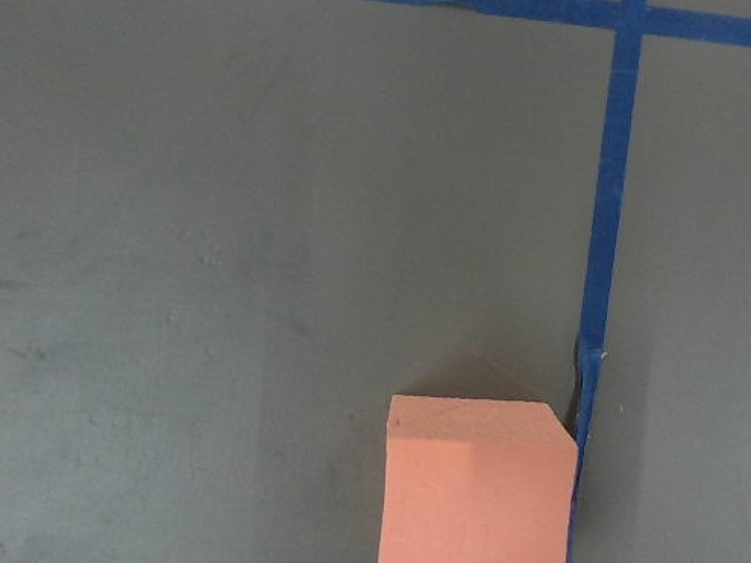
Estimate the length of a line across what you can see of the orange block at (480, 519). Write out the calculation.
Physical span: about 5.4 cm
Edges: (384, 513), (566, 526)
Apparent span = sqrt((566 - 384)^2 + (526 - 513)^2) = 182 px
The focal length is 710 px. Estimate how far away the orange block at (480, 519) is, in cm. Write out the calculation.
Depth = focal length * physical span / apparent span = 710 * 5.4 / 182 = 21.1 cm
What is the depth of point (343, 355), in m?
0.26
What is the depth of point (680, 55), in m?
0.25
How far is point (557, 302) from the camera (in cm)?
26.1
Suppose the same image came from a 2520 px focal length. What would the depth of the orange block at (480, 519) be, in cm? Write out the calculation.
Depth = focal length * physical span / apparent span = 2520 * 5.4 / 182 = 74.8 cm
